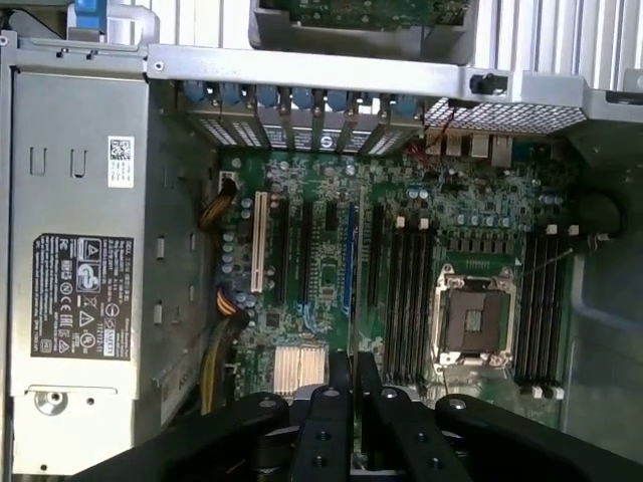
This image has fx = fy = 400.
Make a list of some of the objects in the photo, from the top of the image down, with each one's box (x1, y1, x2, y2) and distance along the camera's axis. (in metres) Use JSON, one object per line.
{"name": "green circuit board", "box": [217, 143, 577, 426], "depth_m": 0.351}
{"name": "black RAM slot", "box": [275, 200, 290, 304], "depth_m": 0.346}
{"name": "black RAM slot", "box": [297, 201, 313, 305], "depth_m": 0.349}
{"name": "black RAM slot", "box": [325, 201, 338, 232], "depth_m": 0.346}
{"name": "black RAM slot", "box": [367, 205, 384, 307], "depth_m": 0.350}
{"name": "black RAM slot", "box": [383, 232, 402, 383], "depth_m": 0.353}
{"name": "black RAM slot", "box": [415, 232, 433, 386], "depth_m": 0.355}
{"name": "black RAM slot", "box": [399, 232, 418, 385], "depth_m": 0.356}
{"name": "black RAM slot", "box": [394, 233, 413, 384], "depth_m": 0.354}
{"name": "black RAM slot", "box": [406, 233, 423, 385], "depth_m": 0.356}
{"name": "black RAM slot", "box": [514, 234, 537, 386], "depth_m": 0.358}
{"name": "black RAM slot", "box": [535, 236, 559, 384], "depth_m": 0.362}
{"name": "black RAM slot", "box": [547, 238, 569, 386], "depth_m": 0.359}
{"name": "black RAM slot", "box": [527, 238, 548, 384], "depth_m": 0.362}

